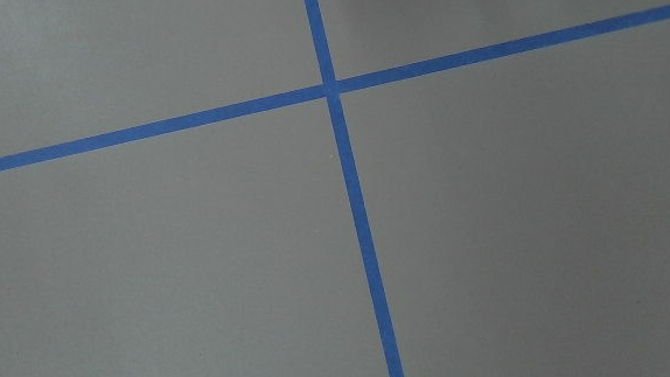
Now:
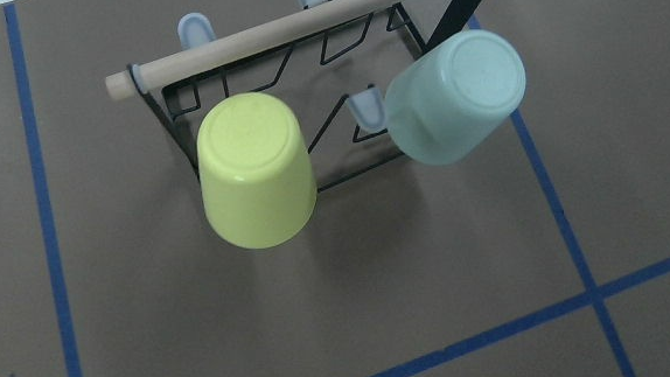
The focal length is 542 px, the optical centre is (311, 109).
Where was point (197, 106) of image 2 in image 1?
out of view
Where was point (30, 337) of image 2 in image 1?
out of view
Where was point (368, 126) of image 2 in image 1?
out of view
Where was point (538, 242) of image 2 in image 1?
out of view
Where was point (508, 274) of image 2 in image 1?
out of view
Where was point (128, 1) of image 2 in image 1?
out of view
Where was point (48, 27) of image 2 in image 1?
out of view
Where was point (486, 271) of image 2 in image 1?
out of view
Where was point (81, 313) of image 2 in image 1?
out of view
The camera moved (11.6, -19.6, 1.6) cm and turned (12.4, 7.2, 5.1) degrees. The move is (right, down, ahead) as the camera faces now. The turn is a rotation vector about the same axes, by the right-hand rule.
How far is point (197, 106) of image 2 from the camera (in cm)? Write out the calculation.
Match in image 1: out of view, so can't triangulate
Estimated depth ≈ 46.5 cm
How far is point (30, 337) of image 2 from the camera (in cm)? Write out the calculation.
Match in image 1: out of view, so can't triangulate
Estimated depth ≈ 41.0 cm
